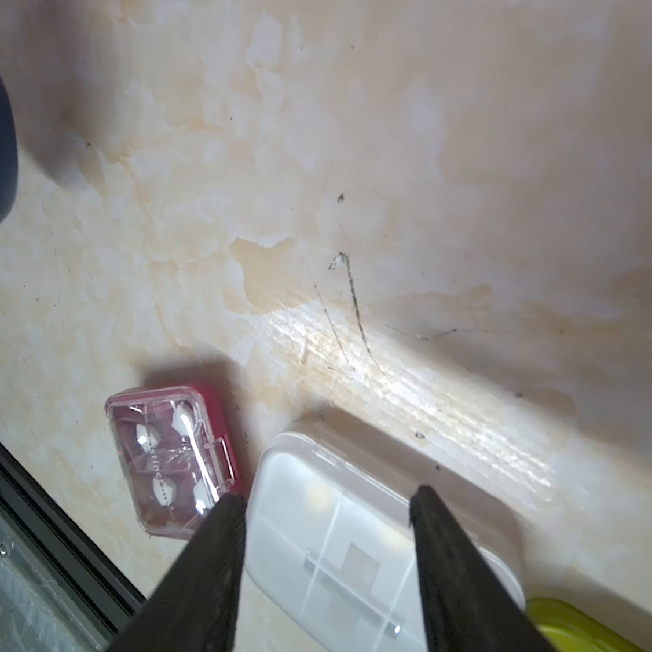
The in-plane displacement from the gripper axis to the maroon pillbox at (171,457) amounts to 7.3 centimeters left and 5.2 centimeters down.
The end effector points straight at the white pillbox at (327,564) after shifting 0.2 centimeters left and 5.8 centimeters down.
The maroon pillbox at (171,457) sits 11.1 centimeters from the gripper's fingertips.
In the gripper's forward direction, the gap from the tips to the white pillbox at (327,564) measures 2.4 centimeters.
